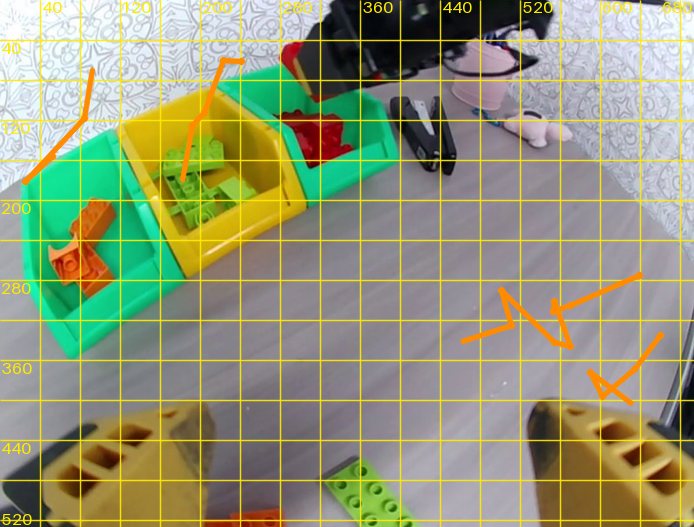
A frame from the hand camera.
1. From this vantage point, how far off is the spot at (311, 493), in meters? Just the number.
0.192
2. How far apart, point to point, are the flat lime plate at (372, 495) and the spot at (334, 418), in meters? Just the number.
0.063
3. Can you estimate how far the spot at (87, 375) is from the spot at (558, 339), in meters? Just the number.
0.410
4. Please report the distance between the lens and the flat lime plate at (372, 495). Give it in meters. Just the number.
0.187
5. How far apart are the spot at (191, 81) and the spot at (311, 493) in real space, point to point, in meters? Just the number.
0.549
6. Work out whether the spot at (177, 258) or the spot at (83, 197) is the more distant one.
spot at (83, 197)
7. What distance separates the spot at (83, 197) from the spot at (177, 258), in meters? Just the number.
0.169
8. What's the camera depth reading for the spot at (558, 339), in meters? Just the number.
0.291
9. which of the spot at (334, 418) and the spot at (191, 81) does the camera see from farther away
spot at (191, 81)
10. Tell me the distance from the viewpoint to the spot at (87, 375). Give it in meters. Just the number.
0.205
